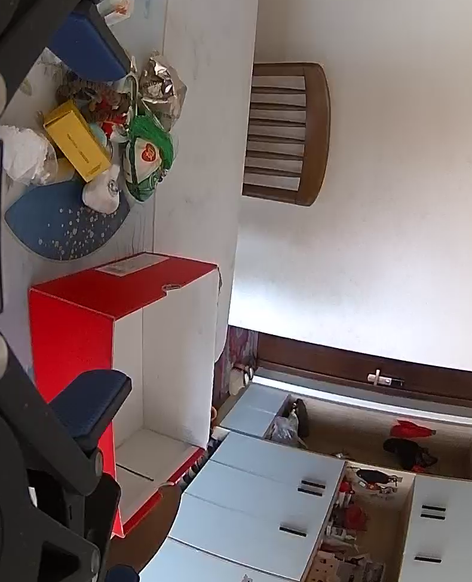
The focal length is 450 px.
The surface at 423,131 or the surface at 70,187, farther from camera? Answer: surface at 423,131
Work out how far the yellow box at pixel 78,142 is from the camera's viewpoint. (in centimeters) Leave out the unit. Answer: 37.1
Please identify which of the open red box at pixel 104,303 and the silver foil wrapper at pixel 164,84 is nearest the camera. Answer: open red box
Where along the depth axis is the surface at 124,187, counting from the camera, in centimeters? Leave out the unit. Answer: 51.3
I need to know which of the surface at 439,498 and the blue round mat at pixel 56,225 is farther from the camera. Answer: surface at 439,498
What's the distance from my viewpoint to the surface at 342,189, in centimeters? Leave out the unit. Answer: 142.1
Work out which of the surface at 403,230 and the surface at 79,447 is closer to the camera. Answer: surface at 79,447
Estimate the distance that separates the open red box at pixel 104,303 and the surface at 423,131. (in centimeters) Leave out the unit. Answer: 122.5
